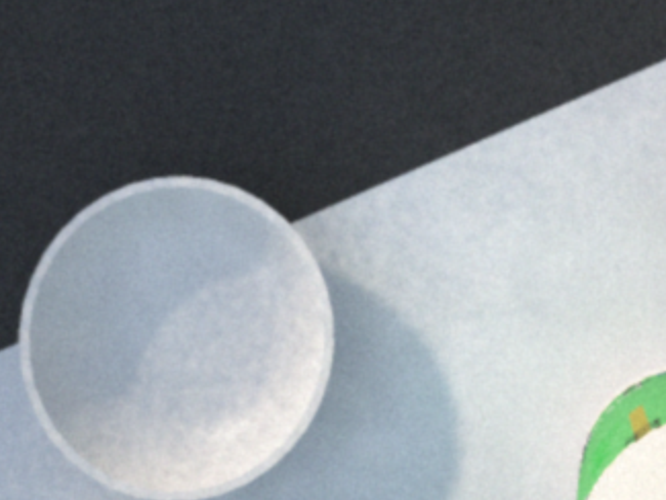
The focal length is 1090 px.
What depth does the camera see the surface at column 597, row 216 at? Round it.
0.34m
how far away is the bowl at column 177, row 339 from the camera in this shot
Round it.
0.37m
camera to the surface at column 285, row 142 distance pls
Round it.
0.36m
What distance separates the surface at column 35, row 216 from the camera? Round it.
0.38m
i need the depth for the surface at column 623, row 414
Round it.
0.27m
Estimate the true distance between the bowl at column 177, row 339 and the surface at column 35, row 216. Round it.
0.07m
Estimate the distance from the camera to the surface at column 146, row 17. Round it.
0.38m
